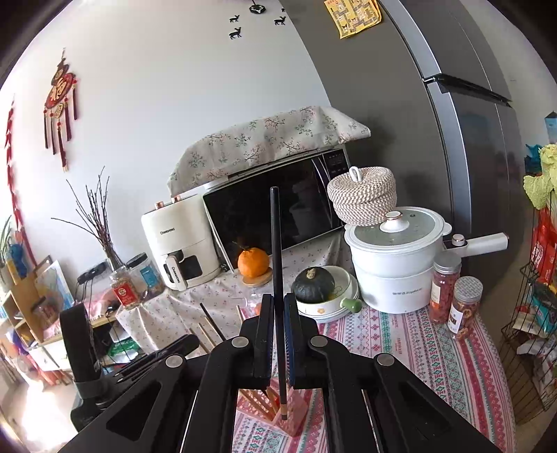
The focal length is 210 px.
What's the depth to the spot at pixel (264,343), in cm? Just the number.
7.6
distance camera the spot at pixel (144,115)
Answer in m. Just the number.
0.691
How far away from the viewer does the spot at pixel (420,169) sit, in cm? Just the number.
51.6
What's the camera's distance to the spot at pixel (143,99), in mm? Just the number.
664
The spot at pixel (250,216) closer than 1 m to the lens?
Yes
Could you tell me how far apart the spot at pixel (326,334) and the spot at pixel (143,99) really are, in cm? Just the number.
115.5
